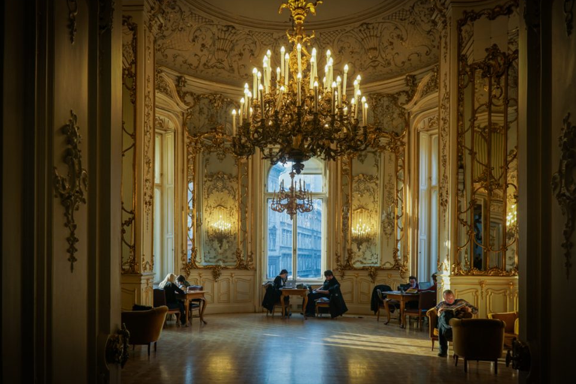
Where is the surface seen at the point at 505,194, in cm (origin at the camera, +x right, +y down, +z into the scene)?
(296, 4, 808)

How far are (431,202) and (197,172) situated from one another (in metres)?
5.32

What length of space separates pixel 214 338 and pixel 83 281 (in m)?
6.46

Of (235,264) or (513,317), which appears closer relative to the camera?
(513,317)

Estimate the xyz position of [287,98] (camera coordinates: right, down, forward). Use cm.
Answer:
(-1, -118, 747)

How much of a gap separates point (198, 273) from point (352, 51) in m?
6.13

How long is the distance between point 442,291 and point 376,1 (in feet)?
21.2

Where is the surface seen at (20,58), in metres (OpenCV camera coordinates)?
(-1.31, -0.65, 2.89)

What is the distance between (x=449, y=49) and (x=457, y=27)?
303mm

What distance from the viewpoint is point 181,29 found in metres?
12.4

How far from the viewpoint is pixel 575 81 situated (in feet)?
10.6

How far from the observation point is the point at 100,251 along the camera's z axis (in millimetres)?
3617

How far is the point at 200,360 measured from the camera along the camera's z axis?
24.9ft

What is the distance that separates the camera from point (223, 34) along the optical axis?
43.1ft

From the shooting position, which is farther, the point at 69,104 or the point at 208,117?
the point at 208,117

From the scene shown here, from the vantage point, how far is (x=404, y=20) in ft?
40.4

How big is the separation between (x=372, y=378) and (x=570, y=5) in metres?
4.61

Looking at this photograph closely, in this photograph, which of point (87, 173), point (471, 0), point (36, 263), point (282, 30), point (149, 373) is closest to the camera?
point (36, 263)

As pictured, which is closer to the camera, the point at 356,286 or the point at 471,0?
the point at 471,0

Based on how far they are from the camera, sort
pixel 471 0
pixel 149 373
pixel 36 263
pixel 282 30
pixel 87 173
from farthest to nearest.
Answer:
pixel 282 30, pixel 471 0, pixel 149 373, pixel 87 173, pixel 36 263

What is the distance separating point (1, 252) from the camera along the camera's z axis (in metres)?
2.71

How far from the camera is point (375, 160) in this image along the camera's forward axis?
13761 mm

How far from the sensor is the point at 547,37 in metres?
3.70
